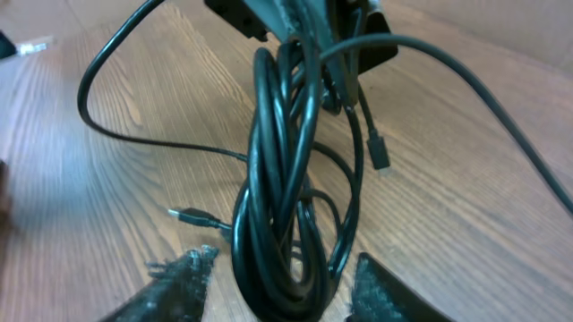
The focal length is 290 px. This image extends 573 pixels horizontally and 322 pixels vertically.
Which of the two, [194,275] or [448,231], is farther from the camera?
[448,231]

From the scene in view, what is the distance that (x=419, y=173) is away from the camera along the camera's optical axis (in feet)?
1.046

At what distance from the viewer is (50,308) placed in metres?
0.280

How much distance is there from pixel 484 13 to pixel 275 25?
1.567ft

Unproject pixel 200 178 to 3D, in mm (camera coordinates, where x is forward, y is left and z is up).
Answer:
(358, 103, -23)

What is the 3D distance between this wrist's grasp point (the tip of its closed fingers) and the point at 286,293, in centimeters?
1.4

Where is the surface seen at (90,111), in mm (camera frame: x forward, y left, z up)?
(486, 326, 81)

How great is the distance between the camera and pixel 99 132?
444mm

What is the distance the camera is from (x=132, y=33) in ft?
2.188

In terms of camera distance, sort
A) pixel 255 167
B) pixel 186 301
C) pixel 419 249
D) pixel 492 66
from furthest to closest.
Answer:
pixel 492 66, pixel 419 249, pixel 255 167, pixel 186 301

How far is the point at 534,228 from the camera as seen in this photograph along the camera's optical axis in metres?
0.264

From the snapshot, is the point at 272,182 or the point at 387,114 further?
the point at 387,114

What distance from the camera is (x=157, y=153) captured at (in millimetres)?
397

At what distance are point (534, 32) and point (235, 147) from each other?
0.445 metres

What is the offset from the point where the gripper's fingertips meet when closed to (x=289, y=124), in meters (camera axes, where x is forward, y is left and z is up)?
(0.005, -0.002, 0.047)

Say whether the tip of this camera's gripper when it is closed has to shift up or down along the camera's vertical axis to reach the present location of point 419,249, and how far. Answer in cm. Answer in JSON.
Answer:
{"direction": "down", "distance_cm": 4.9}

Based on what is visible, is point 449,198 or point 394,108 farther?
point 394,108

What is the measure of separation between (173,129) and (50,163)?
0.600 ft

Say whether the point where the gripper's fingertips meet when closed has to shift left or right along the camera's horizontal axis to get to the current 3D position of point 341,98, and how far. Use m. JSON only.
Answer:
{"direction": "right", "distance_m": 0.026}

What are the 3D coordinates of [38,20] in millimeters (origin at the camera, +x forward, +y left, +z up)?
(660, 564, 320)

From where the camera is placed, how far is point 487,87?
39.0cm

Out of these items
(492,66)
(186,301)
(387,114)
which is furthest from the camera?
(492,66)

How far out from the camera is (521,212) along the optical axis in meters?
0.275

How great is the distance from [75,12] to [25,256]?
621 millimetres

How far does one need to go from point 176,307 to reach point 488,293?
26.8cm

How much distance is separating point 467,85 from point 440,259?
26.3 cm

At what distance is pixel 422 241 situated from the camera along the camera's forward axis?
271 mm
